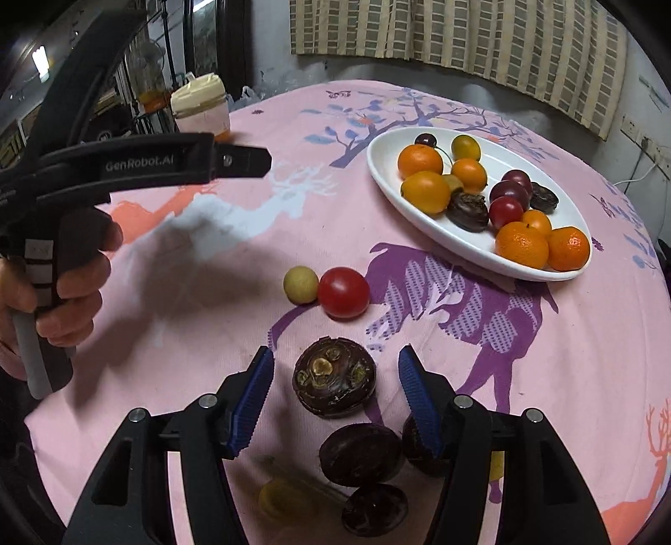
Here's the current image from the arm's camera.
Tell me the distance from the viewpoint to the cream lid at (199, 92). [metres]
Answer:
About 0.227 m.
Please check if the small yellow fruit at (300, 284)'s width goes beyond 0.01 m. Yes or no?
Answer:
Yes.
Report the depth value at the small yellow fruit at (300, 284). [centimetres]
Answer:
The small yellow fruit at (300, 284) sits about 15.3 cm away.
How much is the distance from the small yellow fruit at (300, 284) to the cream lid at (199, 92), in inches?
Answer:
I'd say 11.9 in.
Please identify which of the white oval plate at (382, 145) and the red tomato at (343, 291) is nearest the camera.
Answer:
Should be the red tomato.
